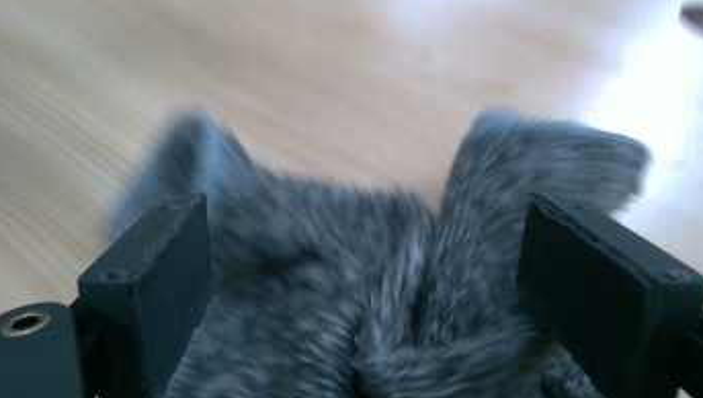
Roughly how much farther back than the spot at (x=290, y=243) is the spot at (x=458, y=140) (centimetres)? 5 centimetres
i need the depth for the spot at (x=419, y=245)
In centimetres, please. 16 centimetres
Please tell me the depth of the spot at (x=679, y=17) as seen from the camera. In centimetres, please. 30 centimetres
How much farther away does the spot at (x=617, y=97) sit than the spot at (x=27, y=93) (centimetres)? 3 centimetres
